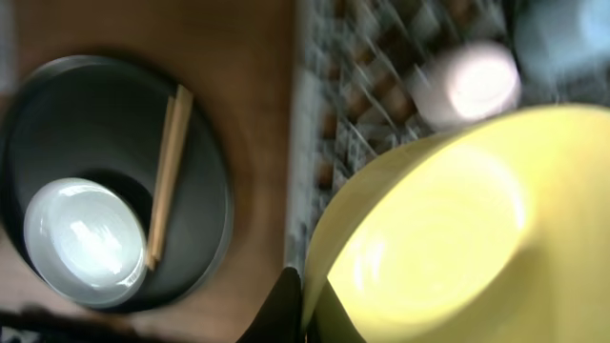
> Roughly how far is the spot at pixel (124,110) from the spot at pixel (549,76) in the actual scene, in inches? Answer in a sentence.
The distance from the spot at pixel (124,110) to the spot at pixel (549,76) is 19.9 in.
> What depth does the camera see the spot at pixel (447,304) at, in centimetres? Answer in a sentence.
From where the picture was taken, the spot at pixel (447,304) is about 12.8 cm away.
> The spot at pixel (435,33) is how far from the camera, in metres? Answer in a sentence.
The spot at pixel (435,33) sits 0.342 m from the camera.
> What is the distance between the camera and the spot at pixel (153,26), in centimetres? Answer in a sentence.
In this image, the depth of the spot at pixel (153,26) is roughly 39.8 cm.
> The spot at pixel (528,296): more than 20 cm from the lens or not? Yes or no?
no
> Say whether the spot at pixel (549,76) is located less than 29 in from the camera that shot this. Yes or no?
yes
